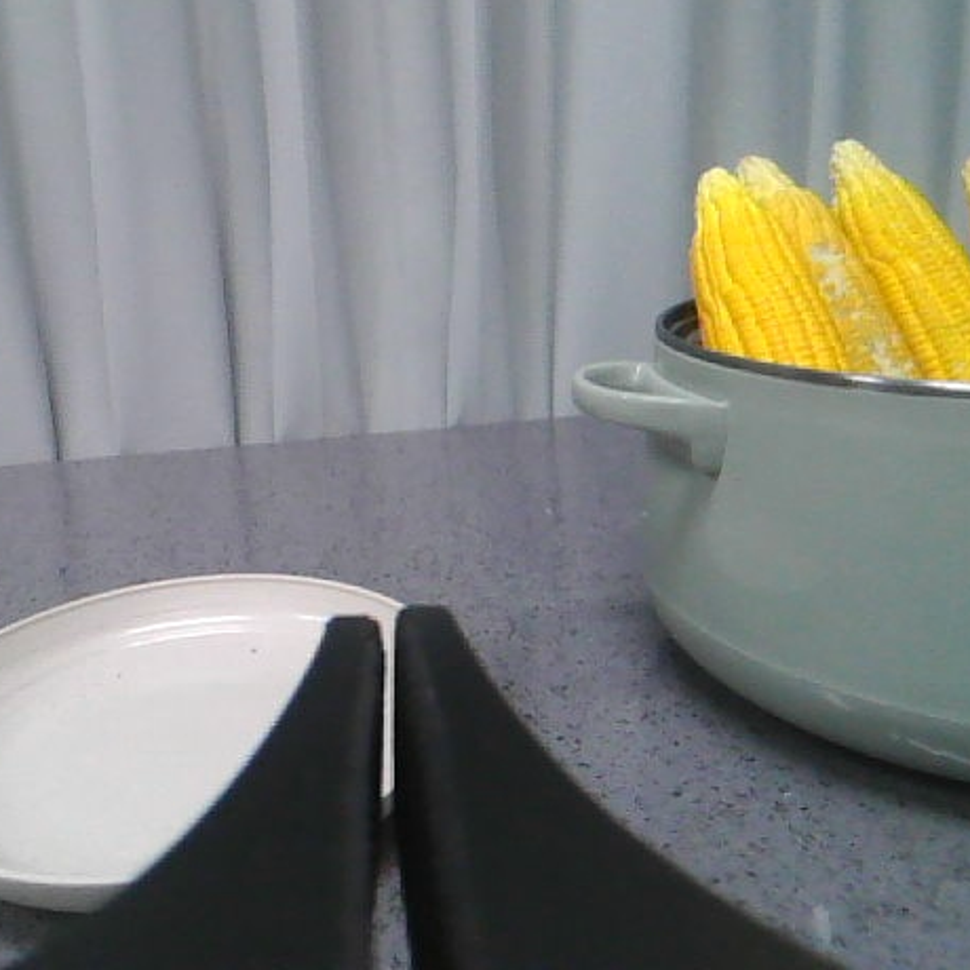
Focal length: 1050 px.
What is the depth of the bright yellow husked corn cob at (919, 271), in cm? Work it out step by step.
True span ≈ 3.8 cm
Opposite edges: (882, 292), (962, 248)
Span in pixels = √((962 - 882)² + (292 - 248)²) = 91 px
Depth = focal length × true span / span in pixels = 1050 × 3.8 / 91 = 43.8 cm
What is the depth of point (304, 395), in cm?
77.8
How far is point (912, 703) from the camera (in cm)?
31.1
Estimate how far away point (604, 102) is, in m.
0.754
